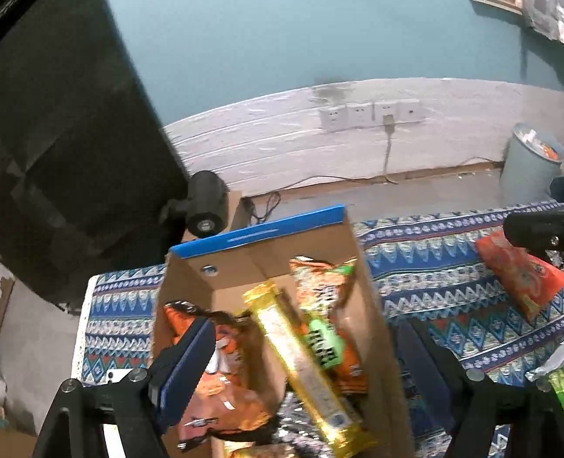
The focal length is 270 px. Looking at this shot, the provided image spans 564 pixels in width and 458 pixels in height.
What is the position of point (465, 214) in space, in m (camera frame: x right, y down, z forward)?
(0.285, -0.027, 0.350)

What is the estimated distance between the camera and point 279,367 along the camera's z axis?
297mm

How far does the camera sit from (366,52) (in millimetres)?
619

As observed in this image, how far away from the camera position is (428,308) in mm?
284

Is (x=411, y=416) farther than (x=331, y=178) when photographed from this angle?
No

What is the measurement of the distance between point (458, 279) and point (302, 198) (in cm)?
75.1

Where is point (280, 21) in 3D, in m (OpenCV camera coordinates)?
(-0.019, -0.558, 0.562)

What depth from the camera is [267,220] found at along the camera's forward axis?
3.245ft

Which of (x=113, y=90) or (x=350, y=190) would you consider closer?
(x=113, y=90)

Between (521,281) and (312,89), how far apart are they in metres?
0.716

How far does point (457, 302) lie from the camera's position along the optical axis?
0.933ft

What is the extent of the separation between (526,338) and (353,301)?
0.262 metres

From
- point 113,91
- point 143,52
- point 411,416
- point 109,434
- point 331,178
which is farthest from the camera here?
point 331,178

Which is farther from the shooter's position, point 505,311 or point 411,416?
point 505,311

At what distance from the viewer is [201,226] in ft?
2.672

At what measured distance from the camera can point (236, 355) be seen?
9.88 inches

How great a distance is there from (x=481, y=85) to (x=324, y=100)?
561 millimetres

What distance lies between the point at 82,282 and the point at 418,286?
73.2 centimetres

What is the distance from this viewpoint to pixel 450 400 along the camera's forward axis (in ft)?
0.178

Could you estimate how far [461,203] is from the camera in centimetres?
82.8

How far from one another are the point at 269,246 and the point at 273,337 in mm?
111

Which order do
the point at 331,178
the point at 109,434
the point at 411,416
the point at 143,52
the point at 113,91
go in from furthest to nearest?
1. the point at 331,178
2. the point at 143,52
3. the point at 113,91
4. the point at 109,434
5. the point at 411,416

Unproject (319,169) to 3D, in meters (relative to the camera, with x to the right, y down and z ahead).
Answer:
(0.131, -0.215, 0.946)
